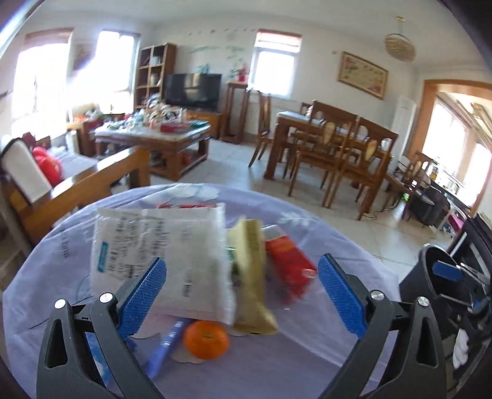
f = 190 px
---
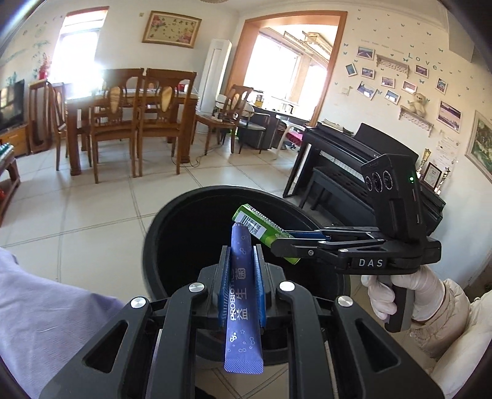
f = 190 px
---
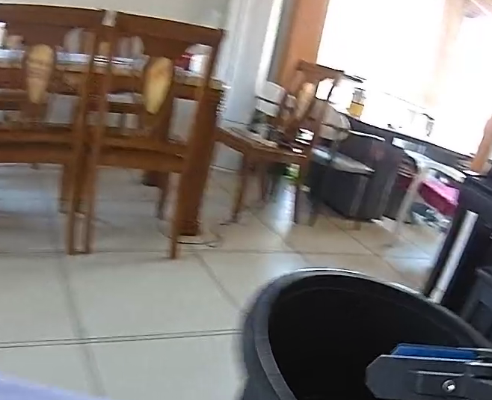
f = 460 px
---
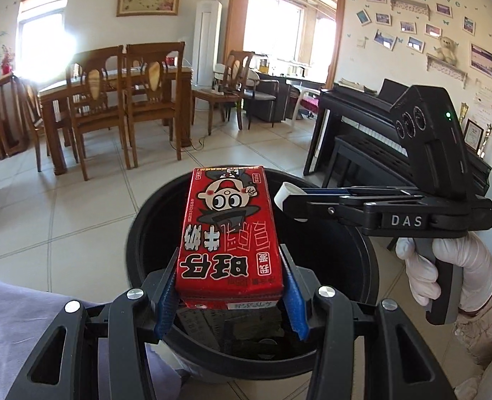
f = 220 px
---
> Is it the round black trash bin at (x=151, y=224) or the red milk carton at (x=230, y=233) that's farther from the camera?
the round black trash bin
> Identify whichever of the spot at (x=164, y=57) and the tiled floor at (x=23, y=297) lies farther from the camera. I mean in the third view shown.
the spot at (x=164, y=57)
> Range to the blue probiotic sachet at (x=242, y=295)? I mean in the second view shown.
0.10 m
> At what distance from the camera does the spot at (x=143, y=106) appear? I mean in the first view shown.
3.42 m
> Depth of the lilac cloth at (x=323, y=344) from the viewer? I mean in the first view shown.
0.15 m
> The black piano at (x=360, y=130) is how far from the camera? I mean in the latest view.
1.51 m
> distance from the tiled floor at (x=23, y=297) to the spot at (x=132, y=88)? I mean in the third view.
0.90 m
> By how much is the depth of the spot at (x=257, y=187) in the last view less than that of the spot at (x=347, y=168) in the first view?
1.54 m
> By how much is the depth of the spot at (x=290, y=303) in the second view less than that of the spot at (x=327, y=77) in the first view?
2.48 m
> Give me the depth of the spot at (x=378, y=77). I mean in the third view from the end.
1.14 m
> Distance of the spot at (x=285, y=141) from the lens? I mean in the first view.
1.99 m
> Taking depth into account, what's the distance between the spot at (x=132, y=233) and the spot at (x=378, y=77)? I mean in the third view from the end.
2.45 m
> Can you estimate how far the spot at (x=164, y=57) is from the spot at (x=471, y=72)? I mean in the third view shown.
3.88 m
